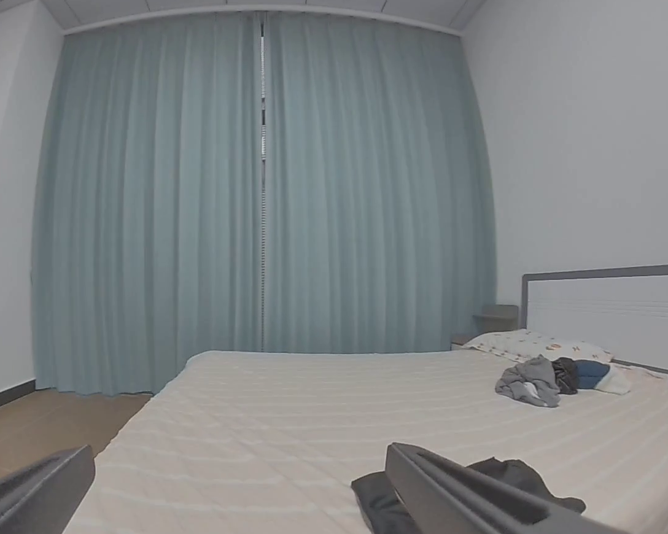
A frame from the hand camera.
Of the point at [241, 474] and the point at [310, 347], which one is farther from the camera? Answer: That would be the point at [310, 347].
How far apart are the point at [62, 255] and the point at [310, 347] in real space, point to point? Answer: About 1.76 meters, straight-line.
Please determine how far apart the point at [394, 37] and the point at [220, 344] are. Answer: Estimated: 2.66 meters.
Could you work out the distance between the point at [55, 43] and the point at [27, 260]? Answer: Around 1.83 meters, point to point.
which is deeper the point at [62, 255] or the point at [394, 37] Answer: The point at [394, 37] is farther.
